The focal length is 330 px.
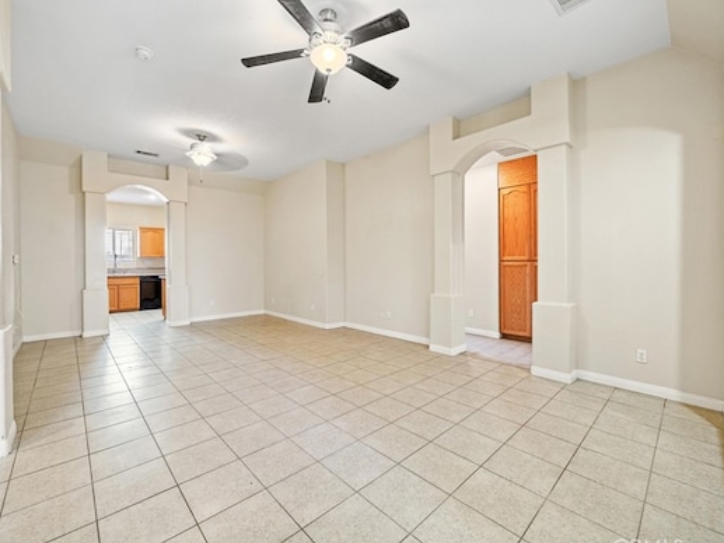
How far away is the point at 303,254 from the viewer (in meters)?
6.44

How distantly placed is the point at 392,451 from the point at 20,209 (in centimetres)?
629

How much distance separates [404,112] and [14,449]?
15.3 feet

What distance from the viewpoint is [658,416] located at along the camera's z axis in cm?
267

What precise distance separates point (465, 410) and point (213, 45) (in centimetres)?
369

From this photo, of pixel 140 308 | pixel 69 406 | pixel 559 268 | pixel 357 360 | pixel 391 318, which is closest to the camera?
pixel 69 406

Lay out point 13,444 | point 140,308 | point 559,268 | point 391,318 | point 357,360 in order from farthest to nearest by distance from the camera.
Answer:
1. point 140,308
2. point 391,318
3. point 357,360
4. point 559,268
5. point 13,444

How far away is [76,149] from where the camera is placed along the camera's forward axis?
4.97 metres

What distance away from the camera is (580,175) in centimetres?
335

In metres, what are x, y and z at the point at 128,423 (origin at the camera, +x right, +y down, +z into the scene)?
(-1.81, 1.17, 2.47)

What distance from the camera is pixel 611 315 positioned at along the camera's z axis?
10.6 feet

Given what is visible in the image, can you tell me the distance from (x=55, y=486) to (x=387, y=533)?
1.83 meters

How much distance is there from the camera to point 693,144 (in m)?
2.78

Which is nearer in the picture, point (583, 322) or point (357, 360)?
point (583, 322)

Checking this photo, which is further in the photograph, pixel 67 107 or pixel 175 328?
pixel 175 328

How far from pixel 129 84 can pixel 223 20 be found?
1.59m

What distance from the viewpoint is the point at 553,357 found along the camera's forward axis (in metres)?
3.44

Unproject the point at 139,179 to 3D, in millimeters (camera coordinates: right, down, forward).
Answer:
(-4006, -1655, 5613)

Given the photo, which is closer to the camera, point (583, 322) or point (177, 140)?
point (583, 322)

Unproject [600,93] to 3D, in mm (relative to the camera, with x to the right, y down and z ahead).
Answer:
(2304, -1744, 3207)

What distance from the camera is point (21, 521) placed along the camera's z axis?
1527 mm

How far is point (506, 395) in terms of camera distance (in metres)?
3.08

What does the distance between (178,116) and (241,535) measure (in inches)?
171
